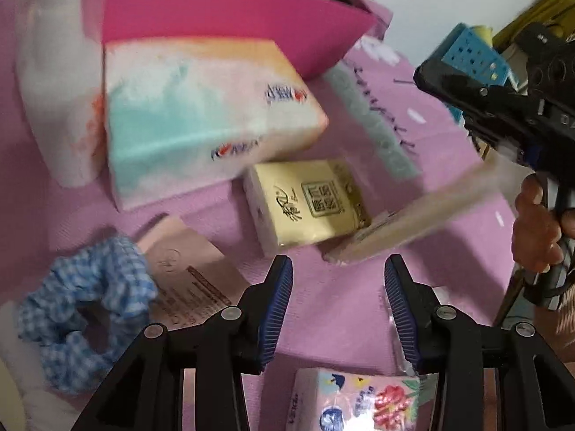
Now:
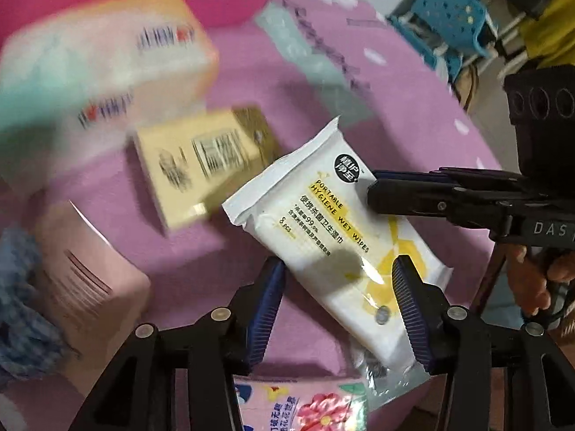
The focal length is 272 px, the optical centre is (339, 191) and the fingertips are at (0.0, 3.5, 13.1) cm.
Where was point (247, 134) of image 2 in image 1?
[341, 186]
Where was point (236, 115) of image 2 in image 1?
[332, 168]
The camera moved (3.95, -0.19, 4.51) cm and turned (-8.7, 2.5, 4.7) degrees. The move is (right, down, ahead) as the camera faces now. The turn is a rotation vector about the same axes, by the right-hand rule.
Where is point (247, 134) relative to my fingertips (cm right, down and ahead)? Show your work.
In image 1: (341, 186)
Lens distortion: small
Corrected for the turn = (341, 186) rotated by (8.7, -2.5, -4.7) degrees = (327, 145)
Parallax in x = 327 − 247 = 80 px
Pixels from centre = 327 − 339 = -12 px
Depth = (focal length × move right − pixels from centre × move ahead) / parallax = (272 × 3.95 − (-12) × 4.51) / 80 = (1074.4 − (-54.12)) / 80 = 1128.52 / 80 = 14.1 cm
Right of the camera ≈ -5.0 cm
Down from the camera ≈ -3.1 cm
Offset = (right, down, depth) − fingertips = (-5.0, -3.1, 14.1) − (0.0, 3.5, 13.1) = (-5.0, -6.6, 1.0) cm
Would the fingertips close on that exact spot? no
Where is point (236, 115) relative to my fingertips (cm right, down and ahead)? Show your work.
In image 1: (332, 168)
Lens distortion: too large to triangulate
Depth by eye ≈ 13.9 cm
Right of the camera ≈ -5.7 cm
Down from the camera ≈ -4.3 cm
Offset = (right, down, depth) − fingertips = (-5.7, -4.3, 13.9) − (0.0, 3.5, 13.1) = (-5.7, -7.8, 0.8) cm
Would the fingertips close on that exact spot? no
